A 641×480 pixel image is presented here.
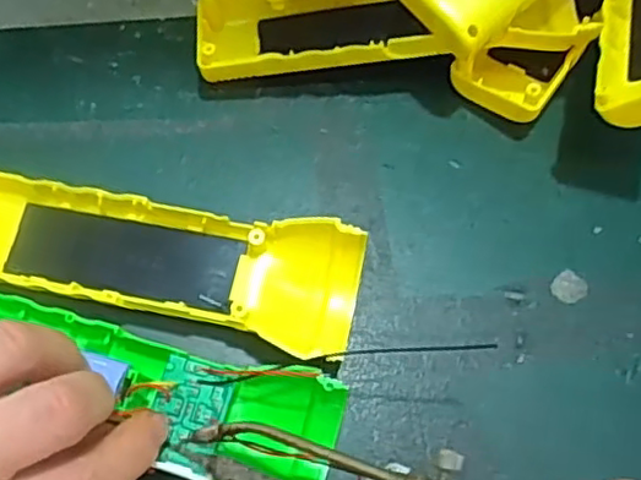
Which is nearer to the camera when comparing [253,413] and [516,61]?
[253,413]

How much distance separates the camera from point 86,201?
29.7cm

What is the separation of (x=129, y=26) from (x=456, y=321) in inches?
7.76

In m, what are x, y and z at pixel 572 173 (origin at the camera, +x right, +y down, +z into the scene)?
(0.108, -0.029, 0.329)

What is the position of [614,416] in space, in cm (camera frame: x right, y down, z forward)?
(11.4, 6.9, 29.7)

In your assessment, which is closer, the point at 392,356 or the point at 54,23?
the point at 392,356

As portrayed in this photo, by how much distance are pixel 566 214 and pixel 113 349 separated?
194mm

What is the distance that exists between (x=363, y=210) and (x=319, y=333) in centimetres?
5.8

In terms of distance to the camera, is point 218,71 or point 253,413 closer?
point 253,413

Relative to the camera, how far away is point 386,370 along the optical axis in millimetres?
298

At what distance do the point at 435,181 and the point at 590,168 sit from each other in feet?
0.221

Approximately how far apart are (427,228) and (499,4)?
0.304ft

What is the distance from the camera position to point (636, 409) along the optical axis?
0.298 metres

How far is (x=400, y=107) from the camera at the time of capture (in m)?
0.337

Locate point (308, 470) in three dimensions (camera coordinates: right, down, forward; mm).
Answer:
(-5, 84, 275)

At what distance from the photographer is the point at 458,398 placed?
293mm

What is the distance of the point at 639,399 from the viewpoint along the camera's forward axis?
0.979 feet

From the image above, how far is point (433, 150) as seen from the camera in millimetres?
331

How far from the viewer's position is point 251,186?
0.317m

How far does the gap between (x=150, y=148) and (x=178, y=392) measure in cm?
11.4

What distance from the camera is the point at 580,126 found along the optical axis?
33.8 cm
